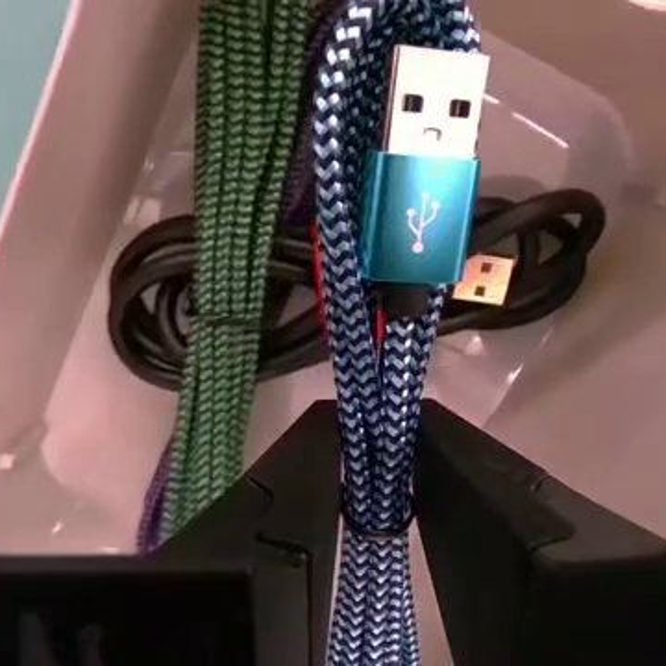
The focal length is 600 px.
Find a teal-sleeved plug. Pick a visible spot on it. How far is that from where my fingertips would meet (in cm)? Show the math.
Where the fingertips would meet: pixel (387, 431), depth ≈ 10.9 cm
Teal-sleeved plug: pixel (426, 167), depth ≈ 8.4 cm
Forward = object depth − fingertip depth = 8.4 − 10.9 = -2.5 cm
Right of the fingertips ≈ 0.3 cm
Down from the fingertips ≈ -4.1 cm
Distance = √(forward² + right² + down²) = √((-2.5)² + 0.3² + (-4.1)²) = 4.8 cm
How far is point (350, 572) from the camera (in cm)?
9.7
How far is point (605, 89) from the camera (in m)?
0.15
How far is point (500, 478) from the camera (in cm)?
7.3
